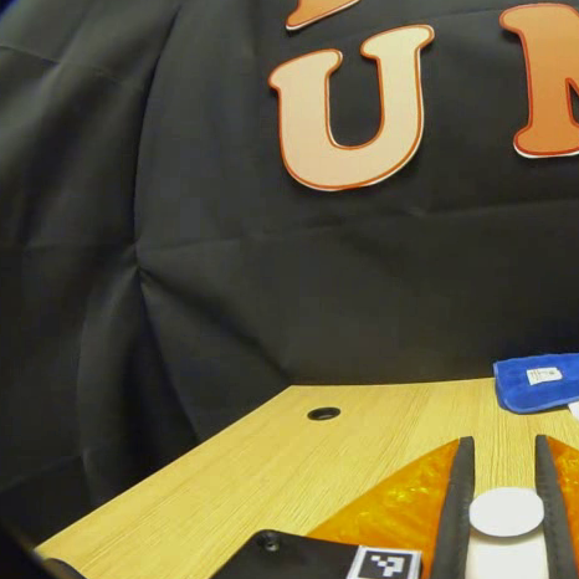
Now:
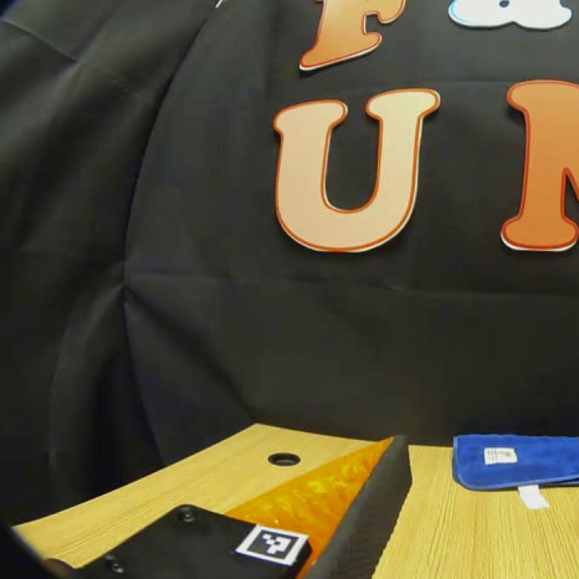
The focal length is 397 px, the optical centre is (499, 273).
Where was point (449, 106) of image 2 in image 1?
[443, 37]
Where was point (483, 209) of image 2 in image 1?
[492, 125]
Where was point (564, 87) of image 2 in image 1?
[554, 8]
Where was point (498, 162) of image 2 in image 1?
[500, 81]
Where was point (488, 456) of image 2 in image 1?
[532, 377]
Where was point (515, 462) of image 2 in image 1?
[560, 379]
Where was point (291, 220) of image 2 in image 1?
[300, 167]
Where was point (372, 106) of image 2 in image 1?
[366, 47]
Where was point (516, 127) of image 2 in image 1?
[513, 47]
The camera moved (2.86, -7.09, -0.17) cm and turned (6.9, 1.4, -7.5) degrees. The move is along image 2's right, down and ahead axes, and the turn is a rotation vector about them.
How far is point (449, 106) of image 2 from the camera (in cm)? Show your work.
In image 1: (443, 37)
Lens distortion: too large to triangulate
Depth ~ 60.0 cm
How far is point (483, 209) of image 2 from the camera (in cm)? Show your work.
In image 1: (492, 125)
Lens distortion: too large to triangulate
Depth ~ 60.2 cm
